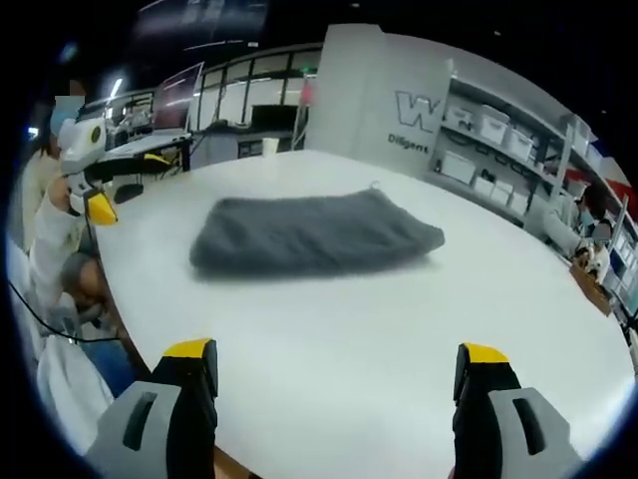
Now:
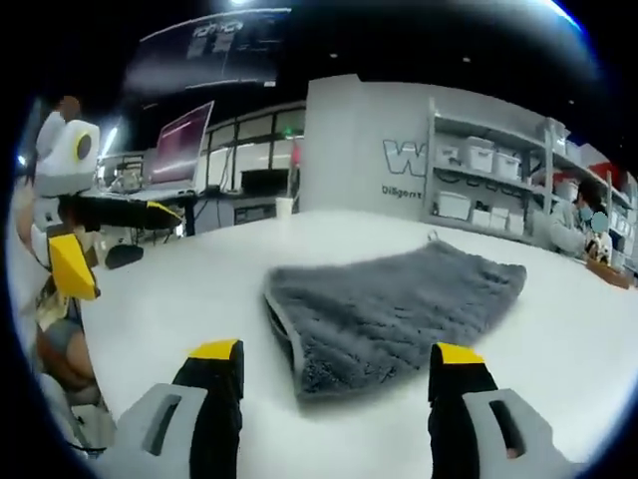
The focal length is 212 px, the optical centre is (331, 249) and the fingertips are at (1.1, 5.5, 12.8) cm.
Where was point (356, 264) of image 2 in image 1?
[286, 200]
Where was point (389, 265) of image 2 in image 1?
[315, 204]
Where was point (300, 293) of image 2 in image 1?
[226, 217]
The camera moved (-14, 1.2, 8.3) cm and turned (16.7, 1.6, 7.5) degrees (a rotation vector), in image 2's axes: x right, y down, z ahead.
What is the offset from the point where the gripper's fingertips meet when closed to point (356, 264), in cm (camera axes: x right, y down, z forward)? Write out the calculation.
In image 1: (286, 200)
Lens distortion: small
With the camera's turn undone = (286, 200) rotated by (-16.7, -1.6, -7.5) degrees = (279, 269)
Shift in x = 279 − 356 = -77 px
Pixels from centre = 279 − 331 = -52 px
Depth = (focal length × move right − pixels from centre × move ahead) ÷ shift = (212 × (-14) − (-52) × 8.3) ÷ (-77) = (-2968 − (-431.6)) ÷ (-77) = -2536.4 ÷ (-77) = 32.9 cm
Right of the camera ≈ 3.9 cm
Down from the camera ≈ 2.5 cm
From the fingertips = (right, down, depth) − fingertips = (3.9, 2.5, 32.9) − (1.1, 5.5, 12.8) = (2.8, -3.0, 20.1) cm
Between the fingers? no
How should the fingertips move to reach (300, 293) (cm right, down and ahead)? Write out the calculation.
In image 1: (226, 217)
Lens distortion: too large to triangulate
Depth ≈ 20.7 cm
Right of the camera ≈ -3.1 cm
Down from the camera ≈ 4.5 cm
From the fingertips = (right, down, depth) − fingertips = (-3.1, 4.5, 20.7) − (1.1, 5.5, 12.8) = (-4.2, -1.0, 7.9) cm
Between the fingers? no
